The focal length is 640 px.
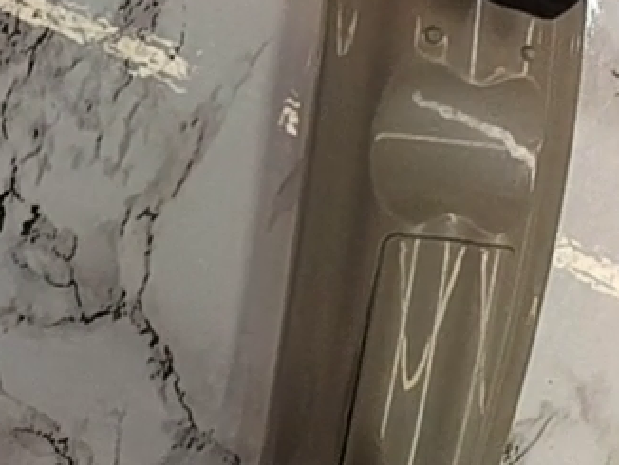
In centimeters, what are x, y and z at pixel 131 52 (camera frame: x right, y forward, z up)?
(-3.3, 11.5, 3.4)

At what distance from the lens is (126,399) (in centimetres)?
12.8

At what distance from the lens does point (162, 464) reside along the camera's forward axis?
5.18 inches

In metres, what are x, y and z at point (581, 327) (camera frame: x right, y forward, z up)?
(0.062, 0.136, -0.022)

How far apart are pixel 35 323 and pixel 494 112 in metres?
0.097

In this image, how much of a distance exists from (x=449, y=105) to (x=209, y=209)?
1.96 inches

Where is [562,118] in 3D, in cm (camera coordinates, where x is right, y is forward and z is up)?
(4.5, 10.7, 1.9)

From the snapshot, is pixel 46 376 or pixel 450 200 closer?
pixel 450 200

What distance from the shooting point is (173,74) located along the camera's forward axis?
4.59 inches

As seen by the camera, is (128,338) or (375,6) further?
(128,338)

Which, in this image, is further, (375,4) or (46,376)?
(46,376)

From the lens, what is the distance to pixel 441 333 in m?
0.107

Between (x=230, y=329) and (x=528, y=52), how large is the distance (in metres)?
0.077

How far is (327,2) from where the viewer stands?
106mm

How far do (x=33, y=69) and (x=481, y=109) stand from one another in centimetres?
8.3

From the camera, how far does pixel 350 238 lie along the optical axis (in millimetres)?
105

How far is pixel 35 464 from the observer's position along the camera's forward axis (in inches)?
5.07

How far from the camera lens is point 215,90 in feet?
0.387

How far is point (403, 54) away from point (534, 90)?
0.024 m

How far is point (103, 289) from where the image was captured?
4.84 inches
